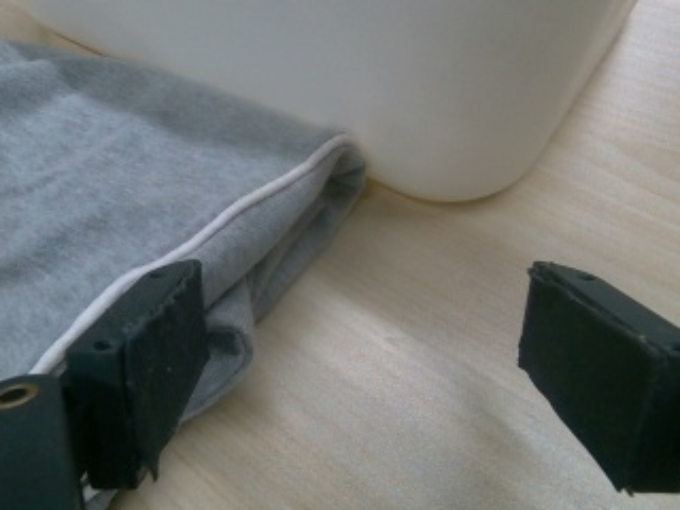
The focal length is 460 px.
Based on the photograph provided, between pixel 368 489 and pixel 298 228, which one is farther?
pixel 298 228

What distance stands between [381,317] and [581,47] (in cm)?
8.6

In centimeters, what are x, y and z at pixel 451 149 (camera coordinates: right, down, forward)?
(3.2, -3.0, 13.3)

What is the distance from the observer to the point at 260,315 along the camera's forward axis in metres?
0.138

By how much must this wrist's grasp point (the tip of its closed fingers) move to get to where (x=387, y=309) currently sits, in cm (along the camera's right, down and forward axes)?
(1.0, 1.0, 2.6)

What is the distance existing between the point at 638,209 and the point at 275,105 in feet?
0.406

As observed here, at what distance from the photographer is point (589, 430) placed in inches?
2.98

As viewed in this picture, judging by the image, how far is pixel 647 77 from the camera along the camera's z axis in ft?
0.611

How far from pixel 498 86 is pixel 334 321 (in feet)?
0.250

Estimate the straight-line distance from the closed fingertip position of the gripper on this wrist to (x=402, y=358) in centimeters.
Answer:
3.1

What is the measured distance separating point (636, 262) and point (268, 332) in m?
0.113

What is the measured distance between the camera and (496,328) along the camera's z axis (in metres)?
0.134

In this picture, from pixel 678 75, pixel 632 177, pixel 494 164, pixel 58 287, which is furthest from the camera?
pixel 678 75

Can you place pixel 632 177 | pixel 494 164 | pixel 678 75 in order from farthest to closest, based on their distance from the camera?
pixel 678 75 → pixel 632 177 → pixel 494 164

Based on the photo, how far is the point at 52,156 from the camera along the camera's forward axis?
14.1 cm

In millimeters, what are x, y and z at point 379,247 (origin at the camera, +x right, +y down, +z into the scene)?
(12, -2, 150)

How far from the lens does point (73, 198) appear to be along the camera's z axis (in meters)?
0.124

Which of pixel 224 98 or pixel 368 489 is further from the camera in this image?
pixel 224 98

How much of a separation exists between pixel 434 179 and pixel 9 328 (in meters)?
0.119

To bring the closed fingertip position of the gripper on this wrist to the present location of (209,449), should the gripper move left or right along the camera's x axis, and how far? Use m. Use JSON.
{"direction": "left", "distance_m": 0.038}

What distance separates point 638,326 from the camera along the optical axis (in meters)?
0.068

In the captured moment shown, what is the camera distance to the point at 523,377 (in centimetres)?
12.6

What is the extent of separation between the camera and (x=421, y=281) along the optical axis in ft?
0.468

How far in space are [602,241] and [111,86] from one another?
0.563ft

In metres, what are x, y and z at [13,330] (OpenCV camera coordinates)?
(-0.071, 0.017, 0.097)

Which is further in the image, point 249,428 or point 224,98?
point 224,98

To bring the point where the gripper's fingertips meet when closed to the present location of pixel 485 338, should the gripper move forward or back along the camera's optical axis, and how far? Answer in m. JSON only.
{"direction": "forward", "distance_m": 0.020}
